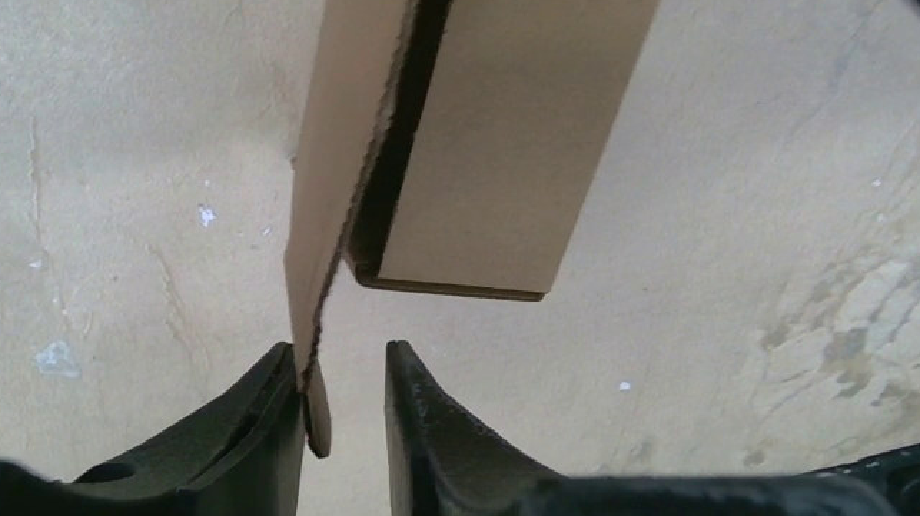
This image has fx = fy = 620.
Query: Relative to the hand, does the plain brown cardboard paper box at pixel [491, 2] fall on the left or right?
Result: right
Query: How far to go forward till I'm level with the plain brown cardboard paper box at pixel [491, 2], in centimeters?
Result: 3.5
